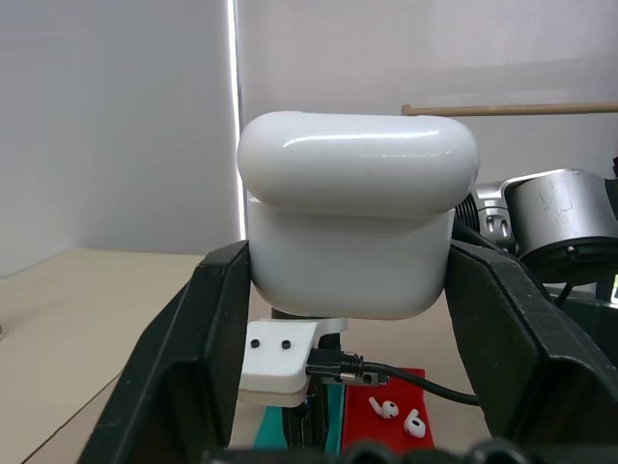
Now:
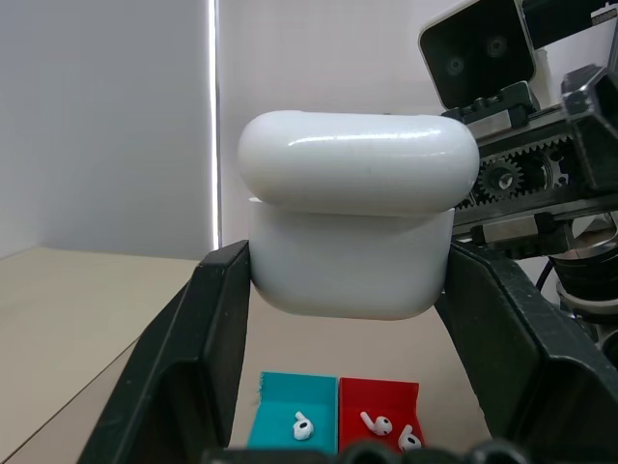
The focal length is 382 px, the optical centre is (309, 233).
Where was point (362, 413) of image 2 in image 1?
[370, 398]
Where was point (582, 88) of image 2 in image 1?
moved
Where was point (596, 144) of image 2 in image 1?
moved
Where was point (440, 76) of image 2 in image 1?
moved
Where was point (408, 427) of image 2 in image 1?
[414, 411]
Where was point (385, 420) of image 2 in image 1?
[392, 405]
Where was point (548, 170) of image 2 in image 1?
moved
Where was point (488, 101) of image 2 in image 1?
moved
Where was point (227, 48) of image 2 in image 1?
[247, 49]
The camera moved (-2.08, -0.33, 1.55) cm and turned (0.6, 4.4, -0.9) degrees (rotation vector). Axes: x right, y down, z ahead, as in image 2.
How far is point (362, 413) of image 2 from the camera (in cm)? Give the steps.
Match in image 1: (370, 398)
Lens distortion: small
Corrected for the turn = (370, 398) rotated by (-0.6, -4.4, 0.9) degrees = (338, 402)
Parallax in x = 338 - 362 = -24 px
Pixels from centre = 338 - 309 = 29 px
Depth = (focal length × move right - pixels from centre × move ahead) / parallax = (382 × (-2.08) - 29 × 1.55) / (-24) = (-794.56 - 44.95) / (-24) = -839.51 / (-24) = 35.0 cm
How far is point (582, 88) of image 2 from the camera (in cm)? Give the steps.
Match in image 1: it moved, so can't triangulate
Depth by eye ≈ 9.7 cm
